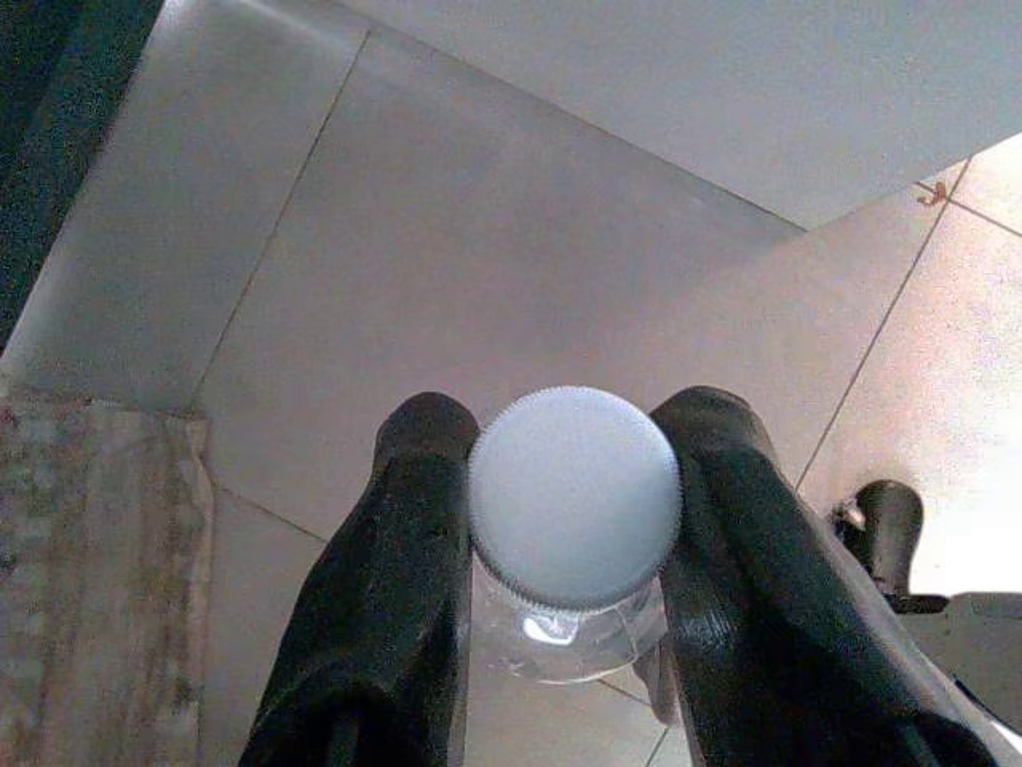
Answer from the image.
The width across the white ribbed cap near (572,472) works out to 2.6 centimeters.
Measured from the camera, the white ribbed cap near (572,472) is 8.0 centimeters away.
